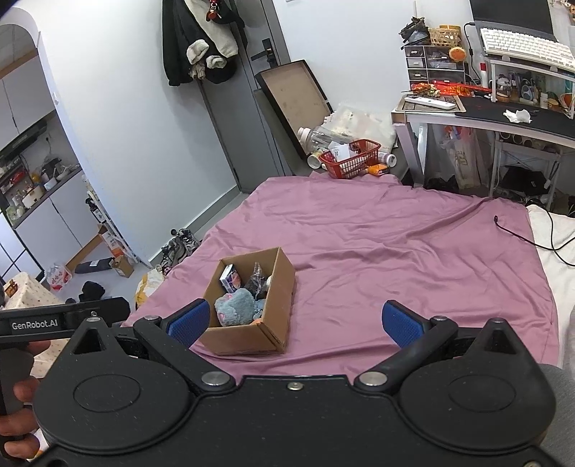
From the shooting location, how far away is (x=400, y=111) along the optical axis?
24.59 inches

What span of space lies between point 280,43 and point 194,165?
38.75 inches

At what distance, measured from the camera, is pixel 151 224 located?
1.530 m

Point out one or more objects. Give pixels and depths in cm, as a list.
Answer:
- box (266, 333): 39.9 cm
- grey plush (234, 307): 47.4 cm

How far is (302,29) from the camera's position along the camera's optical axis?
97.2 centimetres

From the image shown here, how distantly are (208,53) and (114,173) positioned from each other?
0.855m

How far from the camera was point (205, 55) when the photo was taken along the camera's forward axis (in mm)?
1097

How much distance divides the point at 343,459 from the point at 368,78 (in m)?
1.249

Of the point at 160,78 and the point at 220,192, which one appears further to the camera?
the point at 220,192

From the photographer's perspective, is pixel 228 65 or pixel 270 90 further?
pixel 228 65

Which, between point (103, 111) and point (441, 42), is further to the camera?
point (103, 111)

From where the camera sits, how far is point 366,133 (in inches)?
40.00

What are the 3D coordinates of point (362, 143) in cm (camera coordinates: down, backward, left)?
(-35.2, -94.3, -25.0)

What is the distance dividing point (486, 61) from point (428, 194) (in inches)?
23.28

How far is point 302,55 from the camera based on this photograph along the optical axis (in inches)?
42.36

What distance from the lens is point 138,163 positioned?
1372mm

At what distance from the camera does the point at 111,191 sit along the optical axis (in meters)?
1.287

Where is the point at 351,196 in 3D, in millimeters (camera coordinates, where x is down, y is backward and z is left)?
(-118, -761, -162)
